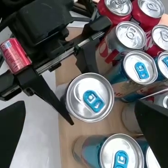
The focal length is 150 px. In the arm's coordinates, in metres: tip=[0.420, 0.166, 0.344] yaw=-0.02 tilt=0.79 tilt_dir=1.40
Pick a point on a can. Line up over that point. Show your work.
Can: pixel (89, 98)
Spot straight below the gripper: (50, 139)
Offset right in the image ≈ 0.022 m
Offset up in the image ≈ 0.022 m
Image right, in the arm's axes = (cos(yaw), sin(yaw)) = (cos(-0.02), sin(-0.02)) = (1.000, -0.020)
Image up, in the arm's axes = (-sin(yaw), cos(yaw)) = (0.020, 1.000)
Move = offset right × image right + offset up × image up = 0.022 × (1.000, -0.020) + 0.022 × (0.020, 1.000) = (0.022, 0.022) m
Target = tip + move = (0.420, 0.166) + (0.022, 0.022) = (0.442, 0.188) m
Length of the move = √(0.022² + 0.022²) = 0.031 m
Lined up before moving (within 0.02 m)? 0.031 ≥ 0.02, so no
